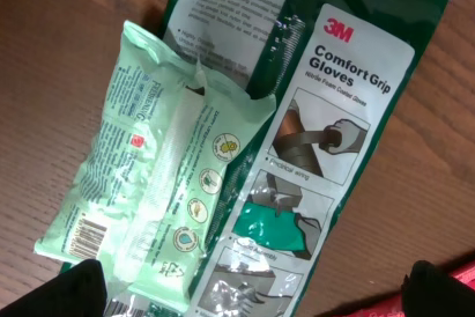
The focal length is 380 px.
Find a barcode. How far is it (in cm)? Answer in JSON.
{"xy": [89, 235], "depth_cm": 18.2}
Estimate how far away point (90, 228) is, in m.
0.18
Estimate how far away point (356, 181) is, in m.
0.22
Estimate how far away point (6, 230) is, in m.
0.21
